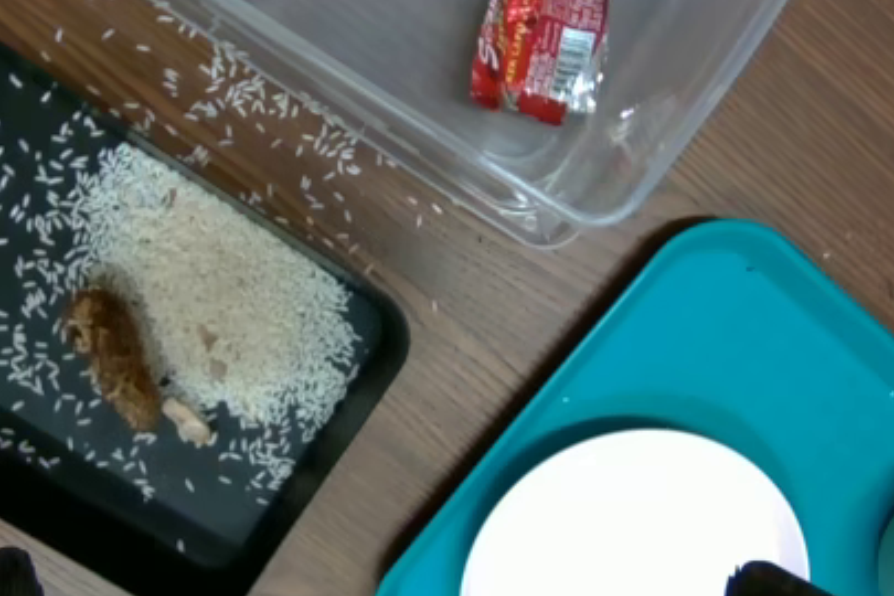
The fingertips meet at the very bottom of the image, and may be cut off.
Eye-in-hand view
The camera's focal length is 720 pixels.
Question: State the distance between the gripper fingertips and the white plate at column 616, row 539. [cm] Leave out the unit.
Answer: 32.6

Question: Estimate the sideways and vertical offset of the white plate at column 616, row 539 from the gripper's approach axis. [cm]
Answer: 12.3 to the right; 19.7 down

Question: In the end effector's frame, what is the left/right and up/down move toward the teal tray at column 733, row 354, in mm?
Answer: 183 to the right; 103 down

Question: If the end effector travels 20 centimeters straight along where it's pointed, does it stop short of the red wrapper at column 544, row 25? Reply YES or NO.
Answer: YES.

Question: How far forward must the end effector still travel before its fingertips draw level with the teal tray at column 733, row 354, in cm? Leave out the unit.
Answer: 26.6

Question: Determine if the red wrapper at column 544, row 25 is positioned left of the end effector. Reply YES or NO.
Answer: NO.

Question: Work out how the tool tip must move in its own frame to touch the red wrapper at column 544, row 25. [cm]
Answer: 7.0 to the right; 5.6 up; 27.9 forward

